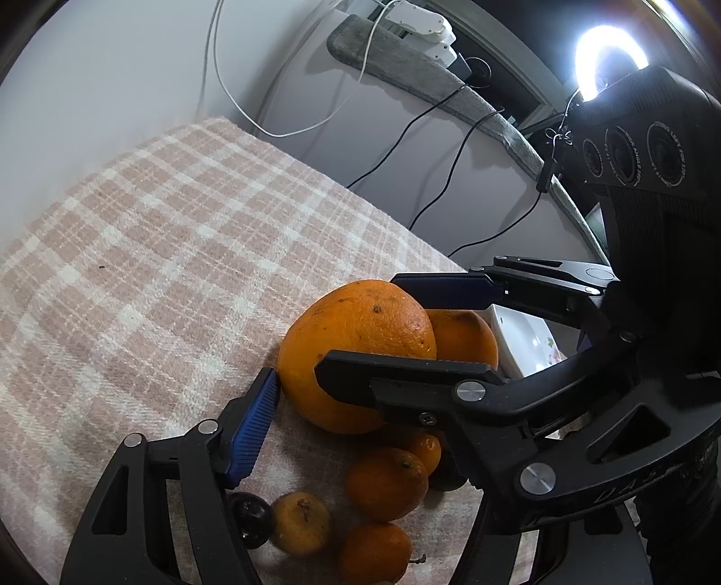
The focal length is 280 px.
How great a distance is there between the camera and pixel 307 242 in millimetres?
201

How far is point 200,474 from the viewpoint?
0.052m

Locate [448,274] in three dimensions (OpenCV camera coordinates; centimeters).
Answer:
(4.7, -1.2, 13.2)

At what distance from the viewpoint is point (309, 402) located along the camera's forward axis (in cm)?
9.9

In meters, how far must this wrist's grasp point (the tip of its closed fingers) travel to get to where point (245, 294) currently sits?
0.073

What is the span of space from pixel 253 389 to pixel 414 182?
1.436 feet

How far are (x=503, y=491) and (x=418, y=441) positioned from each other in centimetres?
10.9

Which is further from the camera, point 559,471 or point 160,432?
point 160,432

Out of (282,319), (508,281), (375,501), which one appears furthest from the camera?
(282,319)

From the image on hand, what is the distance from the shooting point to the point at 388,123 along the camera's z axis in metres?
0.369

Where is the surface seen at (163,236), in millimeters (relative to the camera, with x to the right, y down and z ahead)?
(-115, -38, 134)

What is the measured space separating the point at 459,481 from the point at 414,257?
0.209 meters

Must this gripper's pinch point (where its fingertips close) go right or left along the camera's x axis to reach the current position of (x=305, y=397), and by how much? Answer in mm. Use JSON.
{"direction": "left", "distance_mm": 18}

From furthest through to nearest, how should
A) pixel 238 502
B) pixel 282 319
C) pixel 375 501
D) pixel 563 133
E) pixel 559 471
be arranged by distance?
pixel 563 133 → pixel 282 319 → pixel 375 501 → pixel 238 502 → pixel 559 471

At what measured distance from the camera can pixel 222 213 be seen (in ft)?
0.561

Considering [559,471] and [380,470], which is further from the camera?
[380,470]

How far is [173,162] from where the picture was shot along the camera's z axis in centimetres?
16.8

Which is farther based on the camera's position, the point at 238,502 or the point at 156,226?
the point at 156,226

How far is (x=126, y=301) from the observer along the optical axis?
102 millimetres

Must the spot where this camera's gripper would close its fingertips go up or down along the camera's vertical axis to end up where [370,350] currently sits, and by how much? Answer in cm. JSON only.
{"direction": "up", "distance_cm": 1.7}

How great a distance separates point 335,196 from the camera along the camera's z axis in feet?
0.854

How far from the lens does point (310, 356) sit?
0.324ft

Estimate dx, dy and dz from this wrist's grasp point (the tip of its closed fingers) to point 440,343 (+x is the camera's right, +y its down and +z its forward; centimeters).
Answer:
(4.4, -1.2, 0.6)

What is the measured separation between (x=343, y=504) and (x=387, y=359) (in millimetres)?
91

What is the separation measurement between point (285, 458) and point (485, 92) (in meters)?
1.438

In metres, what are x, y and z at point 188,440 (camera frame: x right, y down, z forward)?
(-0.050, 0.042, 0.064)

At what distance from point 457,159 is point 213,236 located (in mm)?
398
